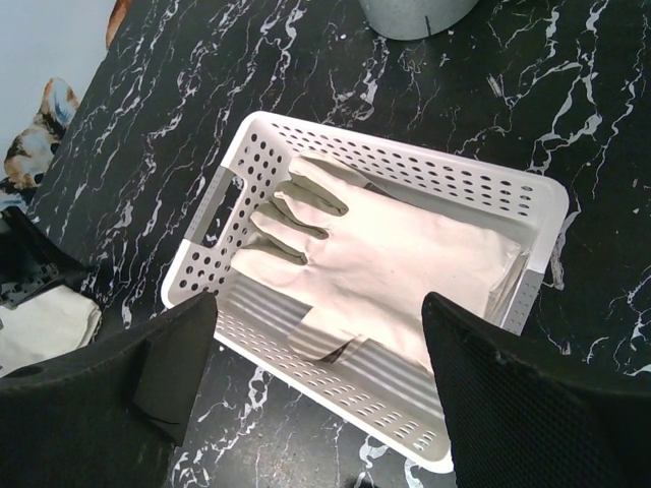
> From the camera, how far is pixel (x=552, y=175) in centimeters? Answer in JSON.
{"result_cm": 34.8}
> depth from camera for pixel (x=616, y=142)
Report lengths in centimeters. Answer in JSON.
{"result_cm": 33.5}
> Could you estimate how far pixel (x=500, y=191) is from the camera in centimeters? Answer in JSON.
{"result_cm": 30.8}
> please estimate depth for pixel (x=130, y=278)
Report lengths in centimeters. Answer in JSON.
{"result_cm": 51.9}
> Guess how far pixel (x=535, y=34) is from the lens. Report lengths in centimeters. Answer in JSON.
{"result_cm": 39.0}
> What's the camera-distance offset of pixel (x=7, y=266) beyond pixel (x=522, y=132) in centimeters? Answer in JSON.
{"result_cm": 7.0}
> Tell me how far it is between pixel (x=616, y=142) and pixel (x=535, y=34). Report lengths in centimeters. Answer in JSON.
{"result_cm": 14.0}
